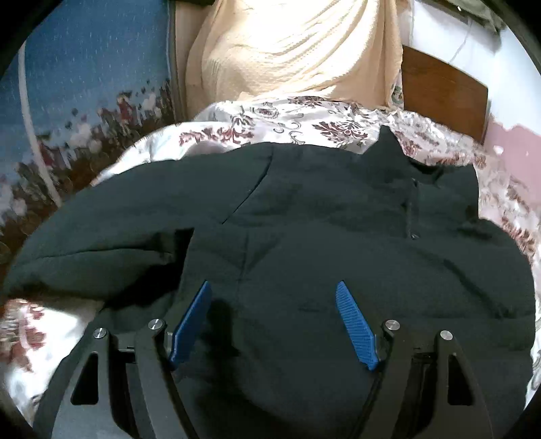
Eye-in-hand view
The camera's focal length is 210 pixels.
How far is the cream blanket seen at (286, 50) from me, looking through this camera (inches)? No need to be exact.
The cream blanket seen at (286, 50) sits about 28 in away.

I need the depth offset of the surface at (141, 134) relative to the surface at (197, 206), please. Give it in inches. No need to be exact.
About 20 in.

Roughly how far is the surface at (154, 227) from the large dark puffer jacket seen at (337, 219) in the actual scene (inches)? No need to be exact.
Around 7 in, point to point.

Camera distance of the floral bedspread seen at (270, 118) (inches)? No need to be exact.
Maybe 17 in.

